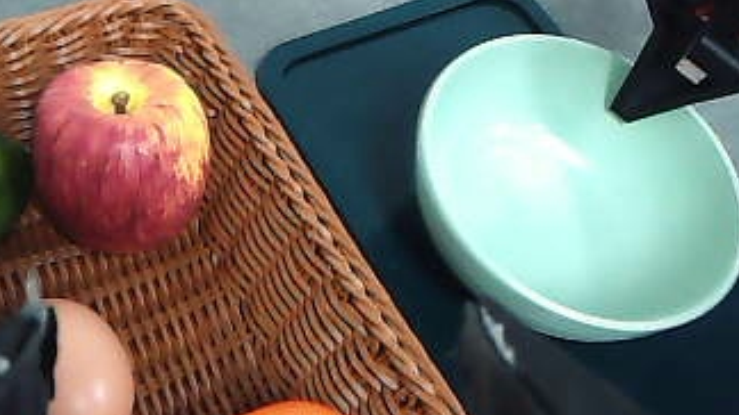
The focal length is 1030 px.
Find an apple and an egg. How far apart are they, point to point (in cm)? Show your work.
Apple: pixel (119, 142), depth ≈ 38.3 cm
Egg: pixel (90, 407), depth ≈ 35.4 cm
Gap across the image ≈ 8.9 cm
Depth gap = 38.3 - 35.4 = 2.9 cm
Total distance = √(gap across the image² + depth gap²) = √(8.9² + 2.9²) = 9.4 cm
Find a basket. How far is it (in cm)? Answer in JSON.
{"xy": [263, 308], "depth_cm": 41.4}
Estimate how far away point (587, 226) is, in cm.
47.0
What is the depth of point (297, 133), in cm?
49.4
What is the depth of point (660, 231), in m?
0.45
